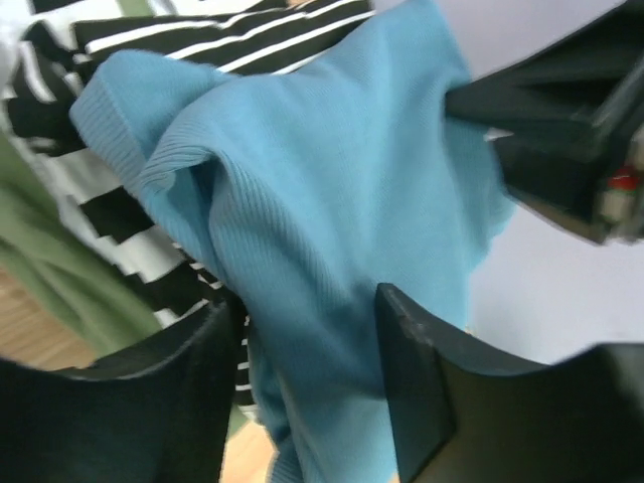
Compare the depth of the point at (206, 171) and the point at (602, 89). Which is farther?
the point at (602, 89)
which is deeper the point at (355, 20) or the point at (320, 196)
the point at (355, 20)
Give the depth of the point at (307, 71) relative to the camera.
15.1 cm
